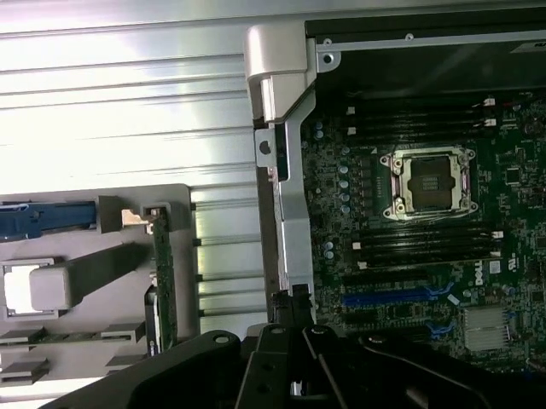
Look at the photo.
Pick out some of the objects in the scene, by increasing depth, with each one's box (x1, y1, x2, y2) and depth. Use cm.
blue plastic part: [0, 202, 96, 241]; 22.0 cm
green motherboard: [145, 207, 177, 356]; 29.0 cm
green circuit board: [151, 208, 177, 351]; 30.7 cm
blue plastic part: [426, 320, 456, 339]; 34.6 cm
silver CPU processor: [380, 147, 478, 221]; 35.0 cm
green circuit board: [302, 92, 546, 372]; 35.1 cm
blue plastic part: [342, 282, 454, 307]; 35.4 cm
blue plastic part: [523, 368, 536, 381]; 36.1 cm

